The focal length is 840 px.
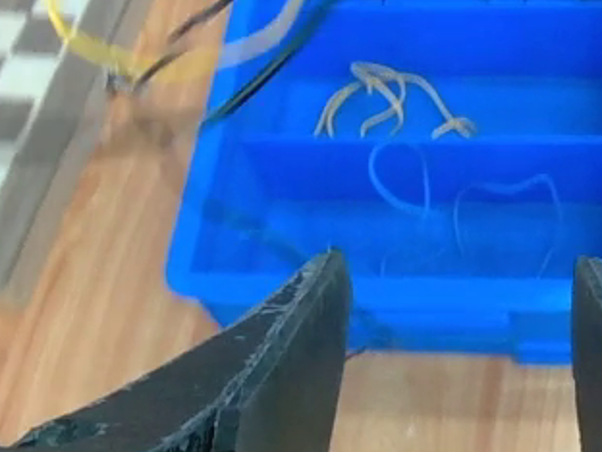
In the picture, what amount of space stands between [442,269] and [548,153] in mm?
79

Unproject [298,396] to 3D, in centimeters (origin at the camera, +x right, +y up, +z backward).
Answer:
(0.0, -2.0, -10.4)

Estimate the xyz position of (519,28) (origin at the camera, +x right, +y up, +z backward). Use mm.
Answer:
(114, 103, -419)

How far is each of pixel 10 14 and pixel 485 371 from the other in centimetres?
35.3

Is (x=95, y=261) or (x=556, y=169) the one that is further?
(x=95, y=261)

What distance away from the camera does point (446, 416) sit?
0.38 m

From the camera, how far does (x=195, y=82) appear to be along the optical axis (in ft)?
1.67

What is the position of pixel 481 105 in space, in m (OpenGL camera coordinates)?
(0.100, 0.067, -0.450)

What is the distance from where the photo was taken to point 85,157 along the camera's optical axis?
49.2 cm

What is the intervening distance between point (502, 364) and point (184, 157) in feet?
0.70

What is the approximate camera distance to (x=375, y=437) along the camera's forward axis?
1.254ft

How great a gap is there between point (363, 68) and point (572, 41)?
0.12m

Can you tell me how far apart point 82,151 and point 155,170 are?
42 millimetres

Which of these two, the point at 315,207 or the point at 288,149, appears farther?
the point at 315,207

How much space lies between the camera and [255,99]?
0.42 m

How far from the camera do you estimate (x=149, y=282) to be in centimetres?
44.7

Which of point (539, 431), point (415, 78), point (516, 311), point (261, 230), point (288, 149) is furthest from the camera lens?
point (415, 78)

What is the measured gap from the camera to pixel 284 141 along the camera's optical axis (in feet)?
1.31

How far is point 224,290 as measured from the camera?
0.34 m

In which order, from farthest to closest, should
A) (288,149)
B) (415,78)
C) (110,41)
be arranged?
(110,41) → (415,78) → (288,149)

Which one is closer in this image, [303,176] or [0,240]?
[303,176]

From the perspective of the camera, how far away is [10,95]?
498 millimetres

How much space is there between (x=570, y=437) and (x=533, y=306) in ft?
0.29
